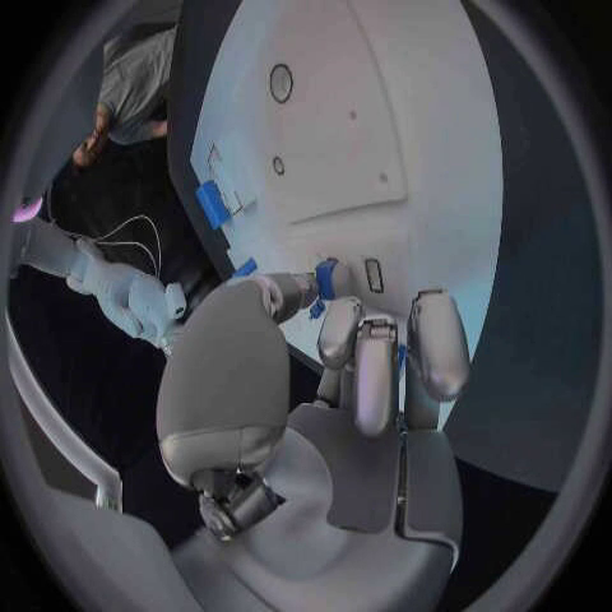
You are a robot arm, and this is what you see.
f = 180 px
(1) Please report how much more distance separates the camera from the surface at (378,287) than from the surface at (306,149).
Solution: about 26 mm
(2) Which is at a greater distance from the camera, the surface at (358,249) or the surface at (230,168)?
Solution: the surface at (230,168)
(3) How far would I have to move to get from the surface at (306,149) to the surface at (319,142) in a straight line?
Solution: about 12 mm
(4) The surface at (378,287) to the surface at (343,165), how far?
Solution: about 71 mm
(5) What's the range from the camera to the surface at (319,142)?
Solution: about 86 mm
(6) Find the distance between the surface at (343,165) and the camera.
Solution: about 86 mm
